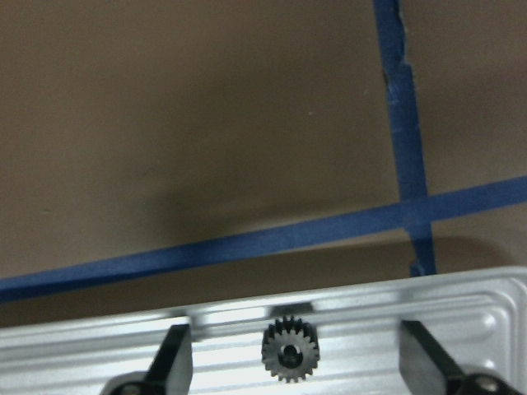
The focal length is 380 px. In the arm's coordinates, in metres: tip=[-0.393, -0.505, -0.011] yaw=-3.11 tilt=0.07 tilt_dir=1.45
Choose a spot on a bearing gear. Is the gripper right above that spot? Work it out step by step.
Bearing gear: at (290, 345)
Where the gripper would land: (293, 335)
Offset right in the picture: about -0.003 m
Offset up in the picture: about 0.005 m (measured in the arm's xy plane; from this camera angle, the point appears below the landing spot)
Picture right, in the arm's axes = (cos(yaw), sin(yaw)) = (cos(-3.11), sin(-3.11)) = (-1.000, -0.032)
Picture up, in the arm's axes = (-sin(yaw), cos(yaw)) = (0.032, -1.000)
Move = offset right * picture right + offset up * picture up = -0.003 * (-1.000, -0.032) + 0.005 * (0.032, -1.000) = (0.003, -0.005) m
Target = tip + move = (-0.393, -0.505) + (0.003, -0.005) = (-0.390, -0.510) m
Length of the move = sqrt(0.003^2 + (-0.005)^2) = 0.006 m
Lined up (within 0.02 m)? 0.006 < 0.02, so yes
